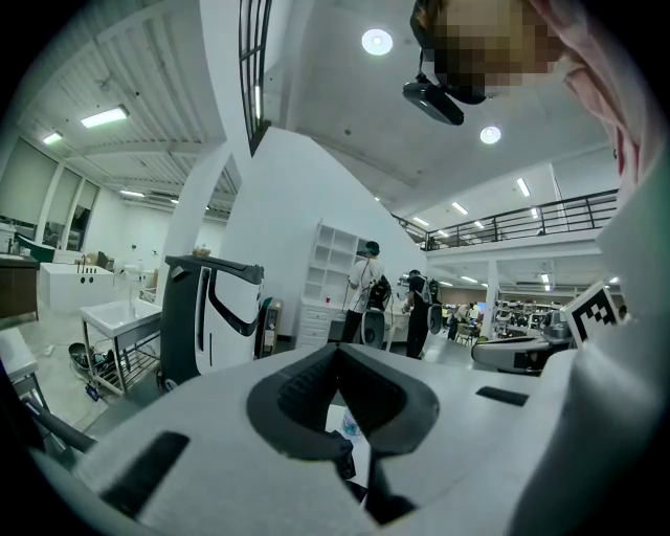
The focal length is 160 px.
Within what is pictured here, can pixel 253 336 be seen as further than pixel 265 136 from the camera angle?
No

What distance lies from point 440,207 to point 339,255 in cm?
708.5

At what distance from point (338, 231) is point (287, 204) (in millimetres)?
946

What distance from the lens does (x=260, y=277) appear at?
123.3 cm

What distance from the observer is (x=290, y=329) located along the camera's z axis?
90.98 inches

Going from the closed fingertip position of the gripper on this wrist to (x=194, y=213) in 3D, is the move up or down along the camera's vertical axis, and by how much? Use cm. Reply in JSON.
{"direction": "up", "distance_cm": 58.3}

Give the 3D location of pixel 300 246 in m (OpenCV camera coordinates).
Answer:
(-0.544, -0.323, 2.440)

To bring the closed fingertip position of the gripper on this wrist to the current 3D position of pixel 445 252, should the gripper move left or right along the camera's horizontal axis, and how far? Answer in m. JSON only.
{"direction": "right", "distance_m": 3.793}

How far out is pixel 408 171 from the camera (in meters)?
5.571

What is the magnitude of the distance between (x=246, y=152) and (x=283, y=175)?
2.301 feet

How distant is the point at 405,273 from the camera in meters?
3.166

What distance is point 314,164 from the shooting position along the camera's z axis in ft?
8.534

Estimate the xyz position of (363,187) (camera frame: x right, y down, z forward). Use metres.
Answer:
(0.565, -1.590, 2.952)

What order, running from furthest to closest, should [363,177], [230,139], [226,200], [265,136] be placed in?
[363,177], [226,200], [265,136], [230,139]

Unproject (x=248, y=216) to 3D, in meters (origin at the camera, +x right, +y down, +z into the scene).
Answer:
(-1.338, -0.785, 2.197)

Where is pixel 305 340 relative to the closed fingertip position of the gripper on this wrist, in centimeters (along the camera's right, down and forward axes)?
(-38.6, 86.7, 173.6)

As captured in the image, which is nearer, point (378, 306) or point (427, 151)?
point (378, 306)

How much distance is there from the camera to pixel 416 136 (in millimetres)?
3899

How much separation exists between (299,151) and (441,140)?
461.0 cm

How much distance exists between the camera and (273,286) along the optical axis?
2273mm

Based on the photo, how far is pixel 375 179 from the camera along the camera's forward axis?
6.602 meters

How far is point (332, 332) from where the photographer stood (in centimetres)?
205.5

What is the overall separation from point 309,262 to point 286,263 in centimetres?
37.5

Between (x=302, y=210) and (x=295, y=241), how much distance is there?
524mm

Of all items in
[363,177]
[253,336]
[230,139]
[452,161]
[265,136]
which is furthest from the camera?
[363,177]

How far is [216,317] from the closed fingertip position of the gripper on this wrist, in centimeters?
109.8
